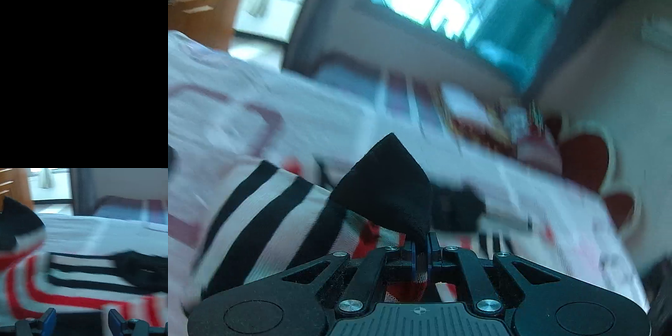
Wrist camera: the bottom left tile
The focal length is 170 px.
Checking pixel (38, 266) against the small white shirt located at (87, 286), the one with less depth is the small white shirt located at (87, 286).
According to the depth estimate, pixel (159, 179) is 1598 millimeters from the camera.
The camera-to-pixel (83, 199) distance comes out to 1844 millimeters.
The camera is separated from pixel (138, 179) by 1675 millimeters.
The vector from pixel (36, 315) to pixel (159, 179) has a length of 1832 millimeters.
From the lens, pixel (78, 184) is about 1801 millimeters away.
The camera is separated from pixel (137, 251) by 360 millimeters.
